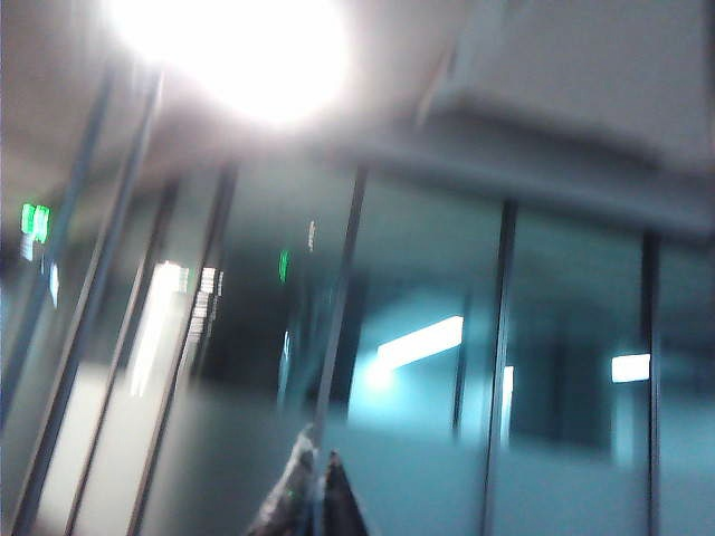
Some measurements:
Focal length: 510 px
Q: From the camera, how far is the spot at (607,308)? Use a full sentence.
A: The spot at (607,308) is at a depth of 2.73 m.
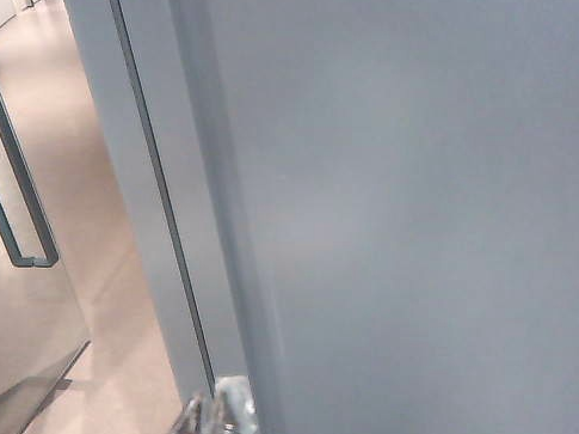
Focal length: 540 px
Q: From the camera, how far is the spot at (215,266)? Use a full sentence.
A: The spot at (215,266) is at a depth of 0.28 m.
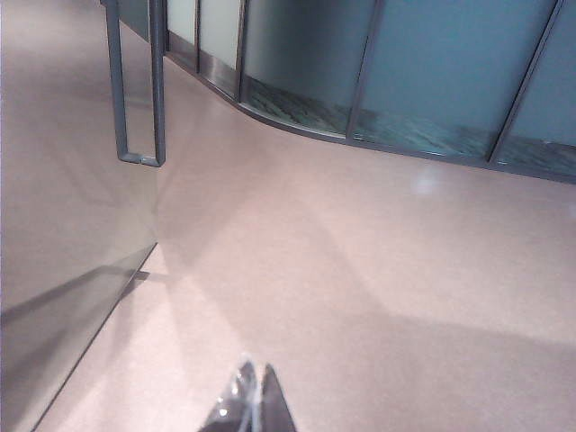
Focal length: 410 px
Q: From the camera, how far is the spot at (391,86)? Use a full sentence.
A: The spot at (391,86) is at a depth of 2.52 m.
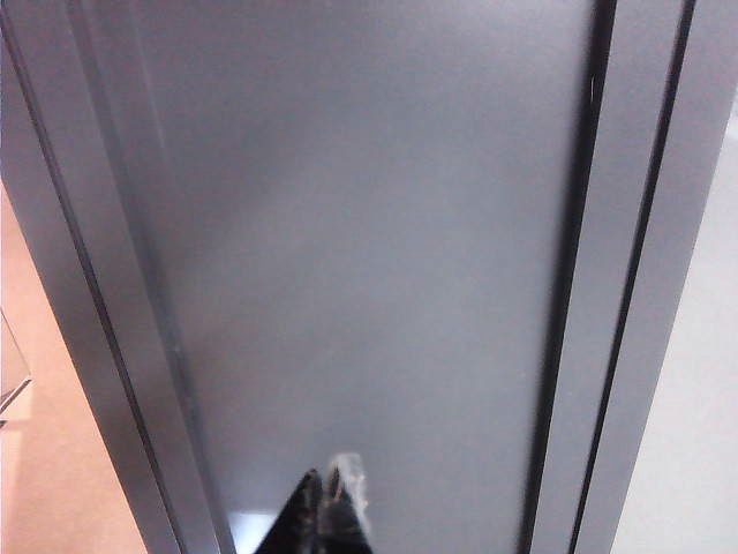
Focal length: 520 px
Q: From the camera, how far is the grey door panel at (370,231)? Use a full sentence.
A: The grey door panel at (370,231) is at a depth of 0.25 m.
